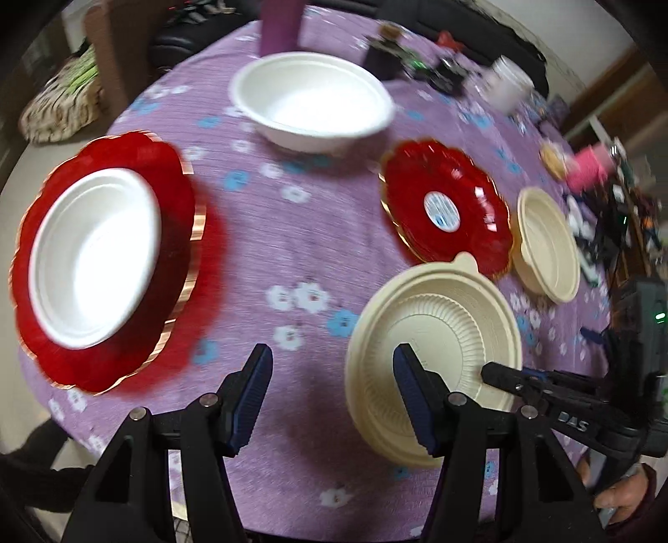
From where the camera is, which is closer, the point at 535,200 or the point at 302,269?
the point at 302,269

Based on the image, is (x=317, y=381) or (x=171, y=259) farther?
(x=317, y=381)

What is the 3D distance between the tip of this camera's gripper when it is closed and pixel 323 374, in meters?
0.057

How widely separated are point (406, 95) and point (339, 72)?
128 millimetres

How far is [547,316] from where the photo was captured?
0.248 meters

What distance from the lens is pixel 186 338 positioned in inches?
6.25

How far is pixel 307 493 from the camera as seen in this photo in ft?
0.473

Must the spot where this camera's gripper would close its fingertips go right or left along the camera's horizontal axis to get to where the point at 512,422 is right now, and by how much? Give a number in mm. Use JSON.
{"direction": "right", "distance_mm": 58}

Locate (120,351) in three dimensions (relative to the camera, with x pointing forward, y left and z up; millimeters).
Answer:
(112, 130, -43)

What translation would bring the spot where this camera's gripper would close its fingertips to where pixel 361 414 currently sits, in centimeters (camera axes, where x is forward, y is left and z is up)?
(0.1, -1.6, -4.1)

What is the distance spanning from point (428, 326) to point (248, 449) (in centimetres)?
15.7

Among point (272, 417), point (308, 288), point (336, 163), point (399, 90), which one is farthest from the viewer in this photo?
point (399, 90)

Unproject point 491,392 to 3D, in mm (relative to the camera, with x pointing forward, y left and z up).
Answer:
(162, -125, -88)

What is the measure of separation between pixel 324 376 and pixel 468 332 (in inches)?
4.39

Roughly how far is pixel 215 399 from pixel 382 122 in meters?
0.222

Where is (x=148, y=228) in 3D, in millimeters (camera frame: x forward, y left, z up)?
(129, 117, 33)

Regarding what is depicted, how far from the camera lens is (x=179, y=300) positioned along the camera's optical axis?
0.129m

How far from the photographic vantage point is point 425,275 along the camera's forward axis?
6.09 inches

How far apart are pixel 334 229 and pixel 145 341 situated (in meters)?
0.163

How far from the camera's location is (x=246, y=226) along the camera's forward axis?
192 mm

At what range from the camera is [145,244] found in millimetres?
127

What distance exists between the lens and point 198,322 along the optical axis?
16.4cm

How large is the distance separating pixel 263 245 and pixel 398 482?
22.6 cm

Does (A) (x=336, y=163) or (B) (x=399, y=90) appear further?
(B) (x=399, y=90)

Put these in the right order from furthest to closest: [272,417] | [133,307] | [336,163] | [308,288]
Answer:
[336,163] > [308,288] > [272,417] > [133,307]

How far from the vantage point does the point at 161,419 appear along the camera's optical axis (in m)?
0.063

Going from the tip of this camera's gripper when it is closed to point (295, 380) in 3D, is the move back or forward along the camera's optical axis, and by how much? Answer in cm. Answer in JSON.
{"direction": "forward", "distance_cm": 4.0}
